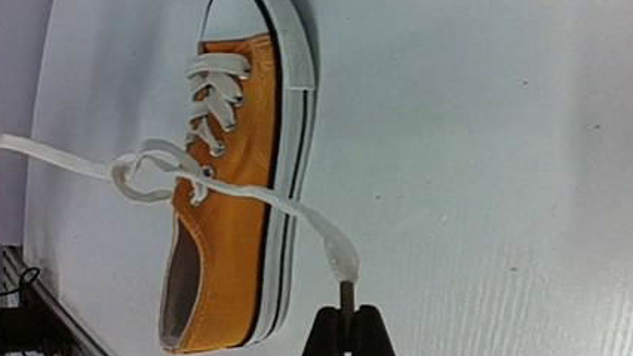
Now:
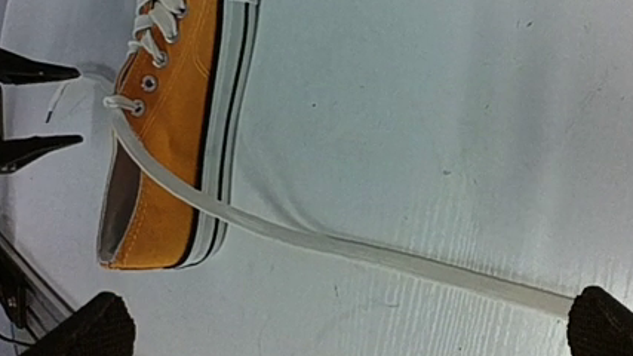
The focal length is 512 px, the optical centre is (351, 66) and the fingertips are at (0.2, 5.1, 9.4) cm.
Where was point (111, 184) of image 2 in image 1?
[171, 270]
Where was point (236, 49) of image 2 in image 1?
[295, 139]
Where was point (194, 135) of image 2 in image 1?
[256, 226]
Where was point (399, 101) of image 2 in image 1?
[466, 198]
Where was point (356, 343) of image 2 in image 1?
out of view
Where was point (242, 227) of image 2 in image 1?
[305, 311]
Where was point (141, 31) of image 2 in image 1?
[197, 119]
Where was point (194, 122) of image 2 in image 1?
[255, 212]
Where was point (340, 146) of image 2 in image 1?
[405, 238]
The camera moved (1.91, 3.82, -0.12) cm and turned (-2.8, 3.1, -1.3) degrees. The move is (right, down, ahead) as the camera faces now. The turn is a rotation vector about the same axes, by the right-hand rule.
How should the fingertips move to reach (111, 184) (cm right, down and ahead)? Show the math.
Match in image 1: (171, 270)
Lens distortion: too large to triangulate
Estimated depth ≈ 28.9 cm
Right of the camera ≈ -14.9 cm
Down from the camera ≈ 7.4 cm
From the fingertips = (right, down, depth) - fingertips = (-14.9, 7.4, 28.9) - (0.2, 5.1, 9.4) = (-15.1, 2.3, 19.5) cm
Between the fingers? no
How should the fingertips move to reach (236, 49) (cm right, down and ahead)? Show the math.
Match in image 1: (295, 139)
Lens distortion: small
Corrected for the turn = (295, 139) rotated by (2.8, -3.1, 1.3) degrees = (266, 112)
Disparity in y = 112 - 49 = 63 px
Pixels from centre = 112 - 66 = 46 px
Depth = (focal length · move down - pixels from centre · move ahead) / disparity = (512 · 3.82 - 46 · (-0.12)) / 63 = (1955.84 - (-5.52)) / 63 = 1961.36 / 63 = 31.1 cm
Right of the camera = (x - centre x) · depth / focal length = (236 - 351) · 31.1 / 512 = -7.0 cm
Down from the camera = (y - centre y) · depth / focal length = (49 - 66) · 31.1 / 512 = -1.0 cm
From the fingertips = (right, down, depth) - fingertips = (-7.0, -1.0, 31.1) - (0.2, 5.1, 9.4) = (-7.2, -6.1, 21.7) cm
Between the fingers? no
